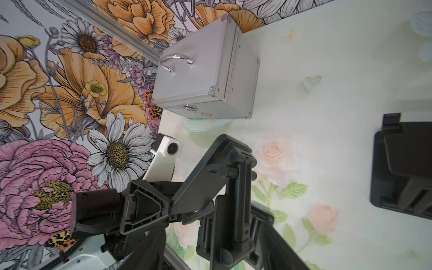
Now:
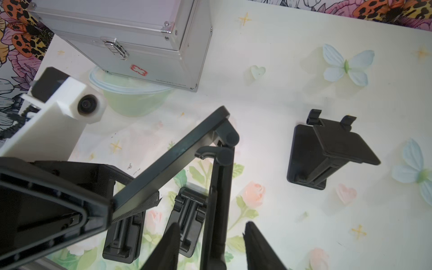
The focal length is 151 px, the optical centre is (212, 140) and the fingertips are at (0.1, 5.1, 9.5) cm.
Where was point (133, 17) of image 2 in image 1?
[194, 90]
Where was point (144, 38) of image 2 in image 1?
[201, 99]
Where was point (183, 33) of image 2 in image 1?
[226, 85]
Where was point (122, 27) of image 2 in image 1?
[190, 97]
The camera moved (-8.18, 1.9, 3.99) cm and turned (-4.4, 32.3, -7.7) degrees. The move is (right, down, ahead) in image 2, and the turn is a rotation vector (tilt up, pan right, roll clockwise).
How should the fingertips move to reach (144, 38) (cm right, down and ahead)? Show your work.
Same point in image 1: (201, 99)
Lens distortion: small
Without the rotation = (201, 99) rotated by (4.4, -32.3, 7.7) degrees = (108, 67)
Disparity in x = 108 - 144 = -36 px
Pixels from centre = 108 - 212 = -104 px
Depth = (focal length * move right - pixels from centre * move ahead) / disparity = (151 * (-8.18) - (-104) * 3.99) / (-36) = (-1235.18 - (-414.96)) / (-36) = -820.22 / (-36) = 22.8 cm
Right of the camera: about -10.3 cm
Down from the camera: about -14.4 cm
From the fingertips = (right, down, depth) - fingertips = (-10.3, -14.4, 22.8) - (0.1, 5.1, 9.5) = (-10.4, -19.5, 13.3) cm
Between the fingers? no
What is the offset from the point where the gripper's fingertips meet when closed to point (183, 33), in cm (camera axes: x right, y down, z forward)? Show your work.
Same point in image 1: (226, 85)
Lens distortion: small
Without the rotation = (226, 85) rotated by (4.4, -32.3, 7.7) degrees = (144, 61)
Disparity in x = 144 - 183 = -39 px
Pixels from centre = 144 - 212 = -68 px
Depth = (focal length * move right - pixels from centre * move ahead) / disparity = (151 * (-8.18) - (-68) * 3.99) / (-39) = (-1235.18 - (-271.32)) / (-39) = -963.86 / (-39) = 24.7 cm
Right of the camera: about -4.6 cm
Down from the camera: about -16.3 cm
From the fingertips = (right, down, depth) - fingertips = (-4.6, -16.3, 24.7) - (0.1, 5.1, 9.5) = (-4.7, -21.4, 15.2) cm
Between the fingers? no
